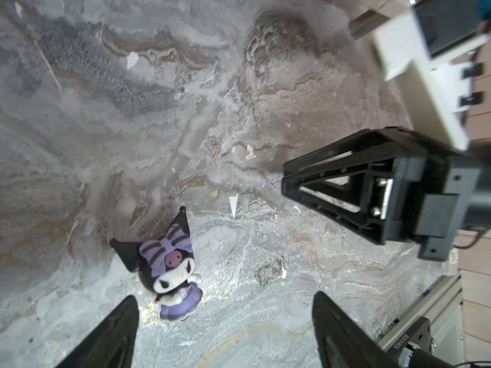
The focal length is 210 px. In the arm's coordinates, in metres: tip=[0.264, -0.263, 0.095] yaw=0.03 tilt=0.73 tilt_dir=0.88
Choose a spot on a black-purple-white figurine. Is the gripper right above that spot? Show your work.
Black-purple-white figurine: pixel (162, 261)
Going straight down, the gripper lands at: (189, 271)
Error right in the image: about -0.017 m
Error up in the image: about 0.009 m
Image right, in the arm's axes = (cos(yaw), sin(yaw)) = (cos(0.03), sin(0.03)) = (1.000, 0.030)
Image up, in the arm's axes = (-sin(yaw), cos(yaw)) = (-0.030, 1.000)
Move = error right * image right + error up * image up = -0.017 * (1.000, 0.030) + 0.009 * (-0.030, 1.000) = (-0.017, 0.008) m
Goal = tip + move = (0.264, -0.263) + (-0.017, 0.008) = (0.247, -0.255) m
Length of the move = sqrt((-0.017)^2 + 0.008^2) = 0.019 m
Lined up (within 0.02 m)? 0.019 < 0.02, so yes
